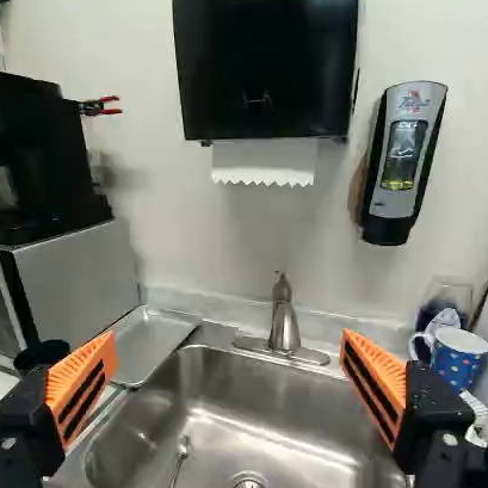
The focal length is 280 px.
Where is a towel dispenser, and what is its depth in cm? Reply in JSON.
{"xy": [265, 59], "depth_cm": 42.8}
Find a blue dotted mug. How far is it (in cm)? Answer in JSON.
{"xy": [461, 359], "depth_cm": 52.6}
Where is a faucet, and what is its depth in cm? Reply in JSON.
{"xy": [284, 321], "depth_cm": 70.1}
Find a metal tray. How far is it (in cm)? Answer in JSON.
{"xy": [153, 343], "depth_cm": 78.7}
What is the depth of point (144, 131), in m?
0.774
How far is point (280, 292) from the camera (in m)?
0.681
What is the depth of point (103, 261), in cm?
75.9
